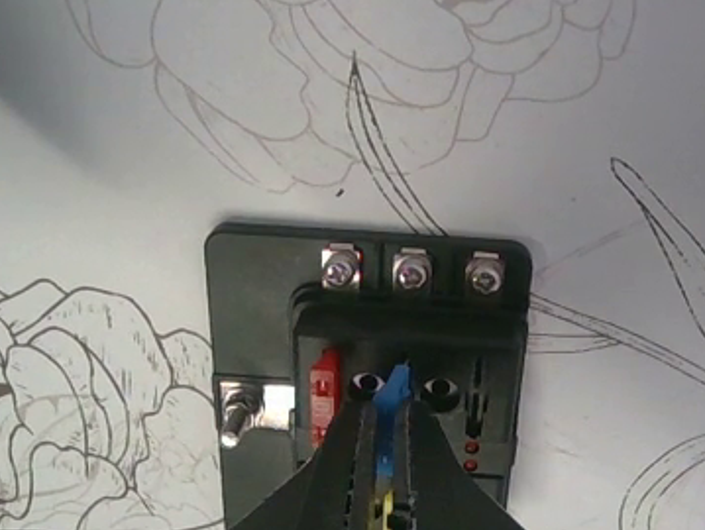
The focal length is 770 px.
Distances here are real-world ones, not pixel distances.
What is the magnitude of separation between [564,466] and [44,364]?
13.0 centimetres

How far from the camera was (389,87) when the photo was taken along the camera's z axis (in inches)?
6.19

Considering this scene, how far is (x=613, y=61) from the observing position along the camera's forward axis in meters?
0.149

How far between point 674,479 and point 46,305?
157 millimetres

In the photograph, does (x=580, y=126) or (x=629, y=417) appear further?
(x=629, y=417)

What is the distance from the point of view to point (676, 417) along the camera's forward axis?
17.4cm

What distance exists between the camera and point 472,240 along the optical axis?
0.540 feet

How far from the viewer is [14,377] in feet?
0.639

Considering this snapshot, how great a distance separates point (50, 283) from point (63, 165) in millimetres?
29

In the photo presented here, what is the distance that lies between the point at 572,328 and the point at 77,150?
0.115 meters

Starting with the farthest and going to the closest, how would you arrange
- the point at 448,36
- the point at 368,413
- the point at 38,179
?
the point at 38,179, the point at 448,36, the point at 368,413

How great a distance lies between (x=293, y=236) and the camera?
169mm

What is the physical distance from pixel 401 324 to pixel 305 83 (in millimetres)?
52

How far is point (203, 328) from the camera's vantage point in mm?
183

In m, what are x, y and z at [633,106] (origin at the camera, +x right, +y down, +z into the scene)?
(0.055, -0.031, 0.152)

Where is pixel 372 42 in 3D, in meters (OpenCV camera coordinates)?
(0.004, -0.043, 0.155)

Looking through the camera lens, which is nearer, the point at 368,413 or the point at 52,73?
the point at 368,413

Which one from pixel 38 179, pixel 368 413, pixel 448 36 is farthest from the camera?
pixel 38 179

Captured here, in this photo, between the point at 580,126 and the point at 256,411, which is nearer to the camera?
the point at 580,126

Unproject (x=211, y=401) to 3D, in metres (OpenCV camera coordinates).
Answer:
(-0.035, 0.034, 0.190)

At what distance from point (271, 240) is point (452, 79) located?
51mm

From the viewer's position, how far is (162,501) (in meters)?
0.203

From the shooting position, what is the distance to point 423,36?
15.3 cm
